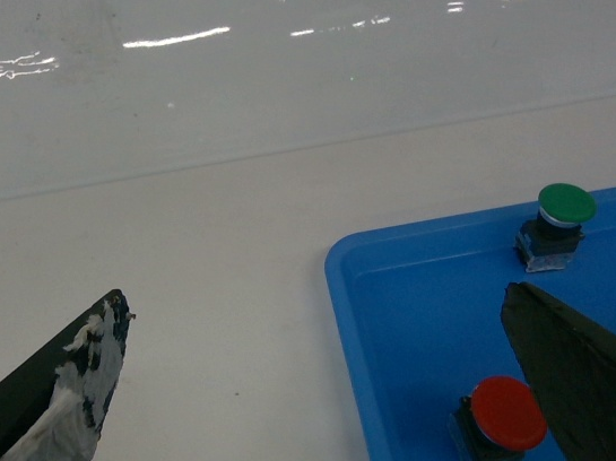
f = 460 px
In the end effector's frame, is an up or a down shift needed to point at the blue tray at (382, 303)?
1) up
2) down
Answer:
2
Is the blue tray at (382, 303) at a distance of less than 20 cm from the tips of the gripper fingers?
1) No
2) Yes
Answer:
1
